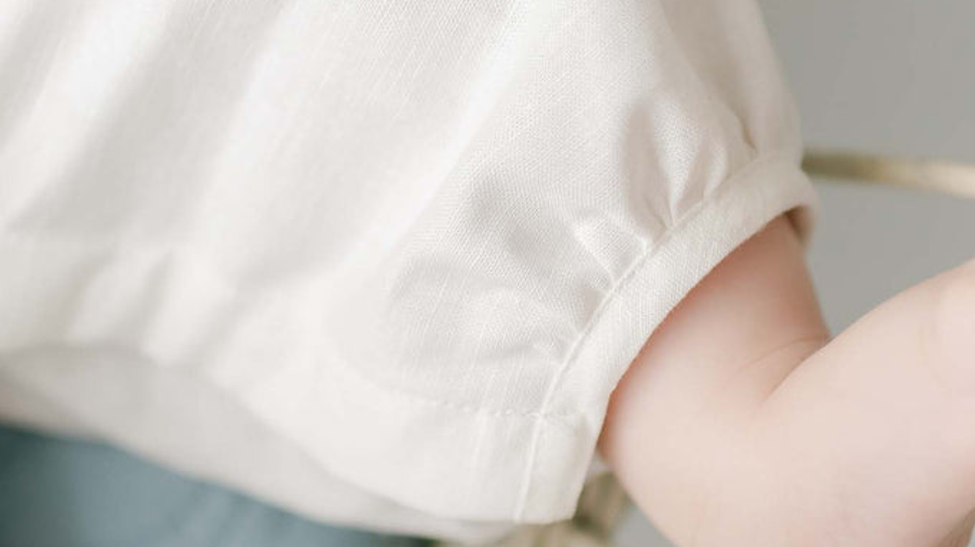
Looking at this photo, what's the depth of the gathered elastic cuff at (x=644, y=315), in metres? It's about 0.425 m away.
